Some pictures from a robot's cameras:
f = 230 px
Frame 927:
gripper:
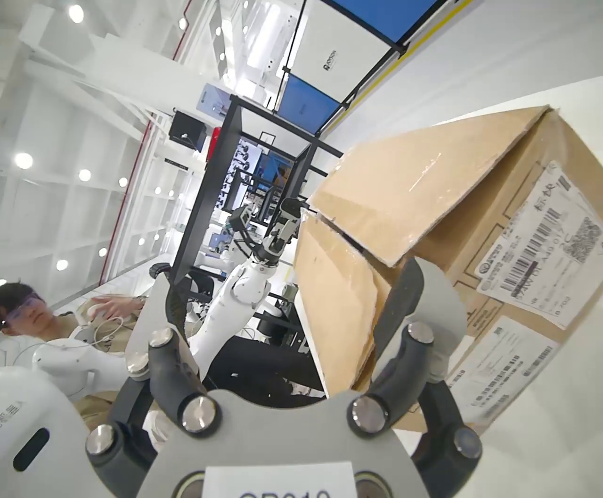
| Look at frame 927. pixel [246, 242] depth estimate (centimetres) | 53.9 |
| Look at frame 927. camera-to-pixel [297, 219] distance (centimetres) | 55.4 |
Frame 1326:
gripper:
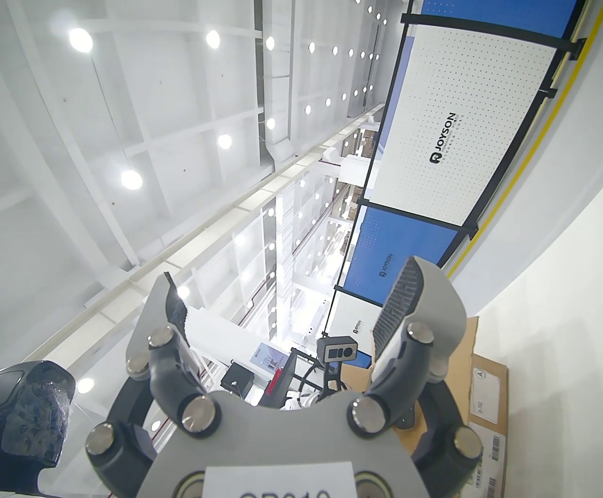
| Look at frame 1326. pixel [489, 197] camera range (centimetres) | 192.3 |
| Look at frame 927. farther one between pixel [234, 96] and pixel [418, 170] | pixel [234, 96] |
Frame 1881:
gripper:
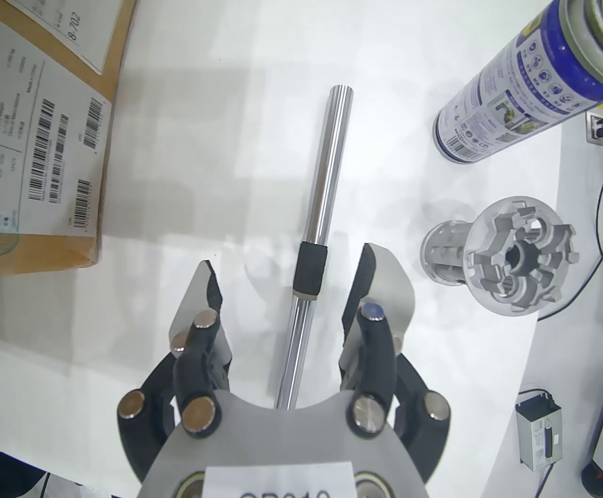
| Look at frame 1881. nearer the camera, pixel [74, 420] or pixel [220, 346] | pixel [220, 346] |
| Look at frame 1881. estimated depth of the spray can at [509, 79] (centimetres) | 9.1 |
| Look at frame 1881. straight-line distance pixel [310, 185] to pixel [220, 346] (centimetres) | 12.2 |
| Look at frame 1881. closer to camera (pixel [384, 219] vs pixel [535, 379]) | pixel [384, 219] |
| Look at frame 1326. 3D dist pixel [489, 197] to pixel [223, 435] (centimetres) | 265.5 |
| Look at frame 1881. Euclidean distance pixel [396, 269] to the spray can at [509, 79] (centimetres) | 10.5 |
